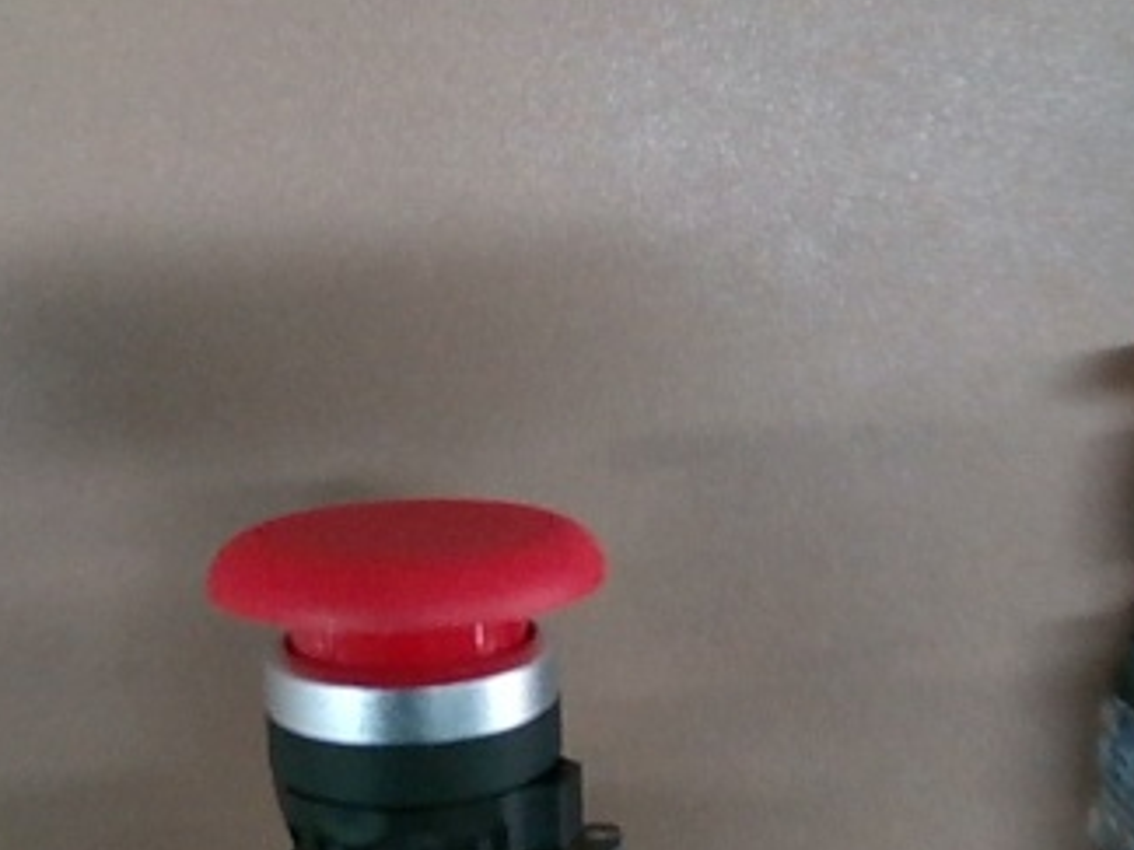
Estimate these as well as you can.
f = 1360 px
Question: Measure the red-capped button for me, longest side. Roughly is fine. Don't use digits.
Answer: Thirty-seven millimetres

